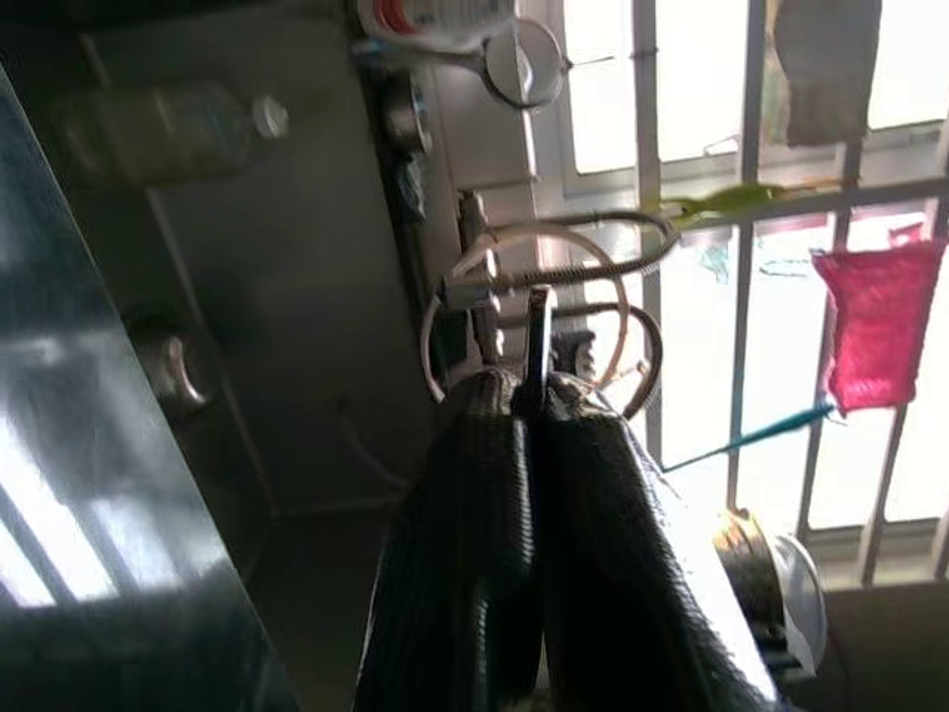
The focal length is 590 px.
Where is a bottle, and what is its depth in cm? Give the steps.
Location: (183, 132)
Endpoints: (64, 142), (287, 124)
Size in the image = √((287 − 64)² + (142 − 124)²) = 224 px
Physical size ≈ 16.8 cm
Depth = focal length × physical size / size in the image = 590 × 16.8 / 224 = 44.2 cm
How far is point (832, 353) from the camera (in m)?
0.721
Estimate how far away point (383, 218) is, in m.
0.563
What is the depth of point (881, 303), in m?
0.673
